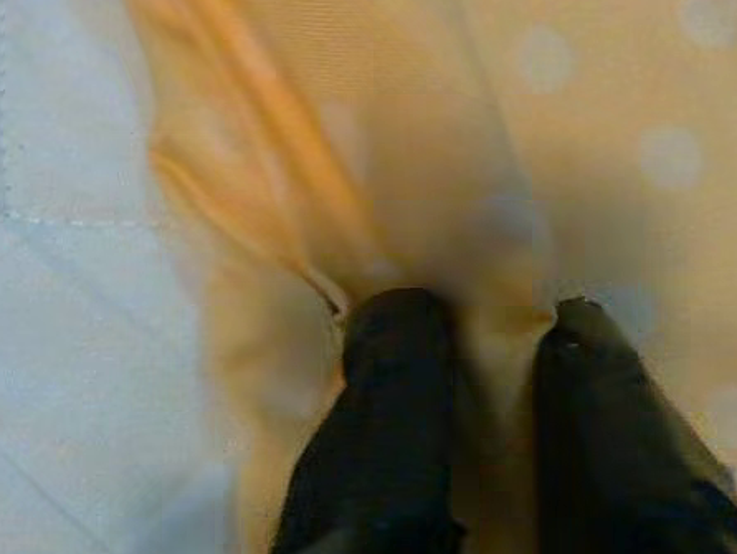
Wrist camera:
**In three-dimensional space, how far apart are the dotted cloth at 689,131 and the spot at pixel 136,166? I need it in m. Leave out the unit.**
0.079

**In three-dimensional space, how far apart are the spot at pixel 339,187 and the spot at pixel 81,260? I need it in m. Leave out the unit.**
0.038

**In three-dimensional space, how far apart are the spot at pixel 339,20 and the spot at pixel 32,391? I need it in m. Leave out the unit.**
0.064

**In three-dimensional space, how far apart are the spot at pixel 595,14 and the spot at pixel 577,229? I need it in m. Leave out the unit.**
0.030

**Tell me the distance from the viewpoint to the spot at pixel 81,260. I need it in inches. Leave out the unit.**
3.8

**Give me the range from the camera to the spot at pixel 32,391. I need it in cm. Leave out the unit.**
9.6

